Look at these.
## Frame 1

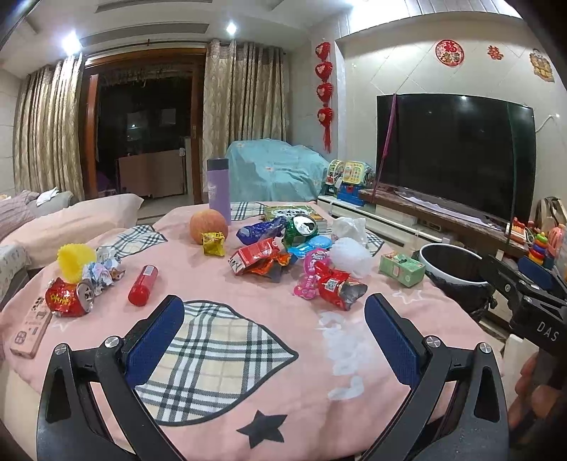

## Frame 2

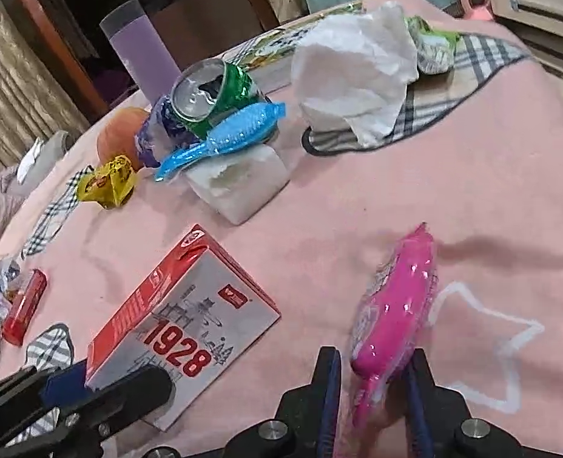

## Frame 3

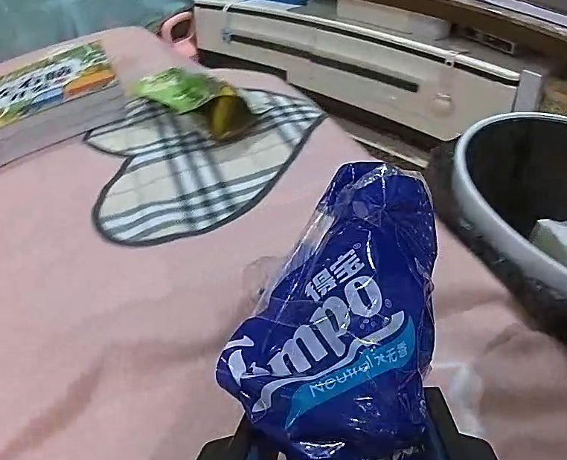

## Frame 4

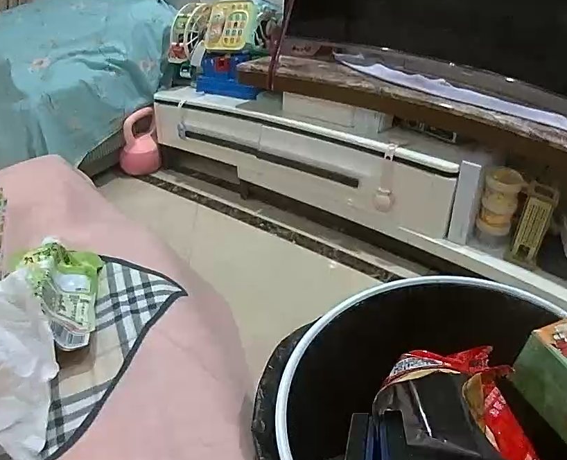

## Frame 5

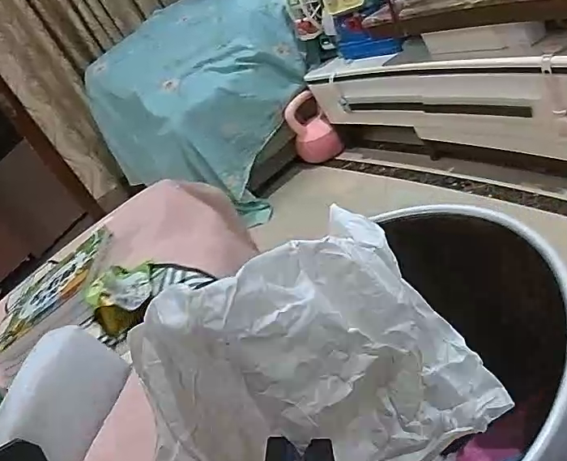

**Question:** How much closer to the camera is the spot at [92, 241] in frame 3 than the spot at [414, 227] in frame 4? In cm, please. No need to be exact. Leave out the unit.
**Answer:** 79

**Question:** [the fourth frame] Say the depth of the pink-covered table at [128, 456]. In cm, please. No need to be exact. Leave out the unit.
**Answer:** 19

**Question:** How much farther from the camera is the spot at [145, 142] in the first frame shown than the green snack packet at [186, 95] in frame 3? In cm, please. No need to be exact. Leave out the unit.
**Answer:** 267

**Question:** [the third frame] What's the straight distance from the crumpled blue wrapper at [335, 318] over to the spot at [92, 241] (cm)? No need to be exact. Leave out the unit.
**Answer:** 19

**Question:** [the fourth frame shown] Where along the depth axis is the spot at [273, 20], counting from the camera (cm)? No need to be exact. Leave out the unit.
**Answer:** 134

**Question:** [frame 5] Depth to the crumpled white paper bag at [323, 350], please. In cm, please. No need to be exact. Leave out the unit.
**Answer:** 13

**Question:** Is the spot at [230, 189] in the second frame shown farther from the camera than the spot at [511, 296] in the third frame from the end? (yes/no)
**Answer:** yes

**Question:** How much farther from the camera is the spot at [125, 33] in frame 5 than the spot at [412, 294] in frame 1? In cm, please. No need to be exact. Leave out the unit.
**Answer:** 208

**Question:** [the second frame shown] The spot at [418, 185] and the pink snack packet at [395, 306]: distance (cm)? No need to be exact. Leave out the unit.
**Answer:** 10

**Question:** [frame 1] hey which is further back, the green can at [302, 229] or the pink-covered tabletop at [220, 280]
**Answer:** green can

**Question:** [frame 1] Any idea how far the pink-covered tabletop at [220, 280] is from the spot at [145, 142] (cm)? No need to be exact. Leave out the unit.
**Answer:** 370

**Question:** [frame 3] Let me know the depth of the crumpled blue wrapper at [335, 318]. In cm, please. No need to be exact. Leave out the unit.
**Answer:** 10

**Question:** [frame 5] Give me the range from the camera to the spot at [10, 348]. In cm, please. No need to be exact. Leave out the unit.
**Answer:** 50

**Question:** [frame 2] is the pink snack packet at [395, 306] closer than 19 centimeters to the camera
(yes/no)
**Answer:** yes

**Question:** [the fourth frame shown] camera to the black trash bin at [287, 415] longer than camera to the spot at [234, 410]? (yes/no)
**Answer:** no

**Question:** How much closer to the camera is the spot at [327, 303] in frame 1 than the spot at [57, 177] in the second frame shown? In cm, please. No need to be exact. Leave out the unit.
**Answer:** 138

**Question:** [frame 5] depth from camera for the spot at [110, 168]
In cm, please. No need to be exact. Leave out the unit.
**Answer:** 248

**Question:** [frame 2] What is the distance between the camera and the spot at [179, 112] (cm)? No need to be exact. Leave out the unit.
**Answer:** 27

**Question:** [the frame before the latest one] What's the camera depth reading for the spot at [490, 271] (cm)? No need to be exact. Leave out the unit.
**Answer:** 93

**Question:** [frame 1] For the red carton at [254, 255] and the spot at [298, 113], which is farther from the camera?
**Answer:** spot at [298, 113]

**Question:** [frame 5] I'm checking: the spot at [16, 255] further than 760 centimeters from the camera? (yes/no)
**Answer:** no

